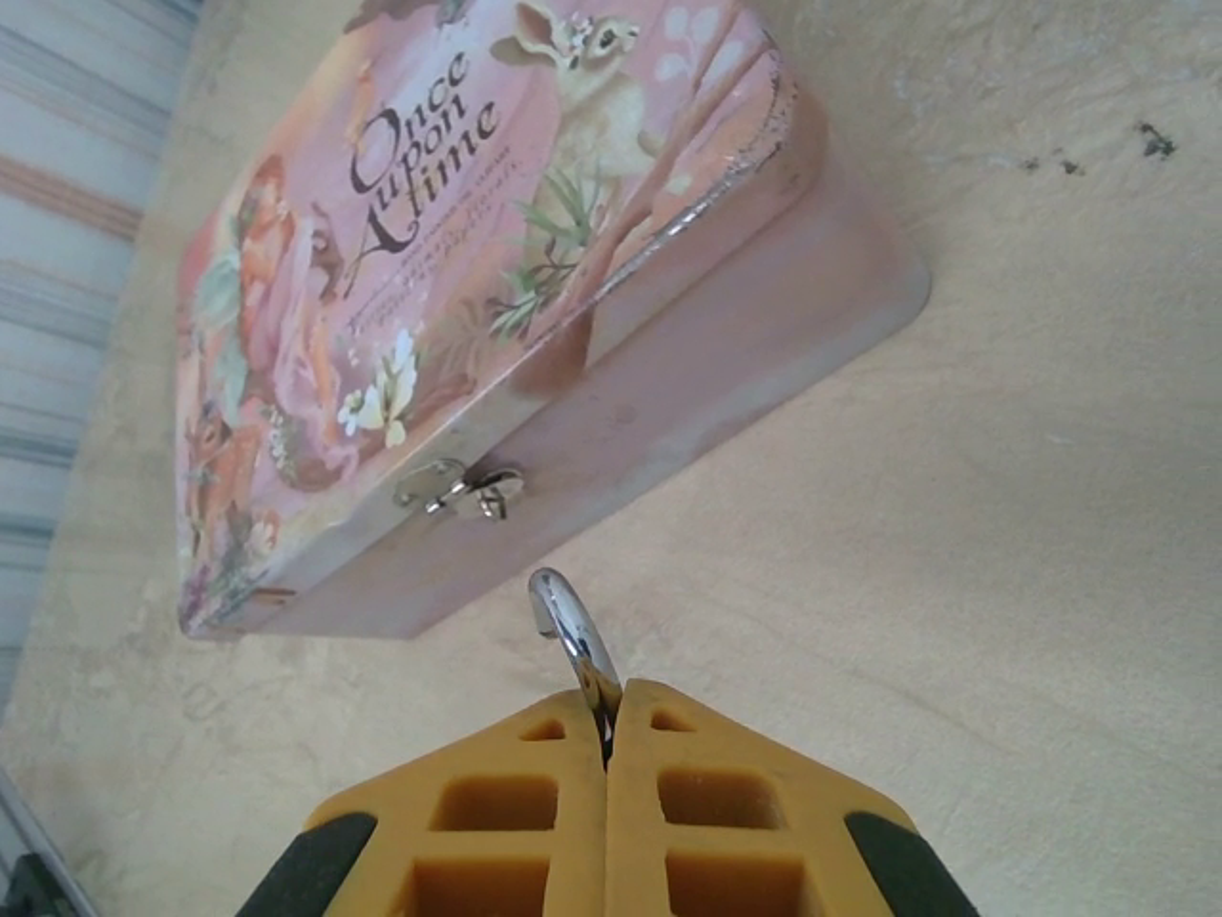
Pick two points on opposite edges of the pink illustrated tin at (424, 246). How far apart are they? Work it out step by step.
Real size ~ 19.1 cm
Endpoints: (313, 74), (600, 518)
Apparent size = sqrt((600 - 313)**2 + (518 - 74)**2) = 529 px
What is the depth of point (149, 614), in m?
0.472
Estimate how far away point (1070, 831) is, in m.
0.154
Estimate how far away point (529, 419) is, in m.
0.182
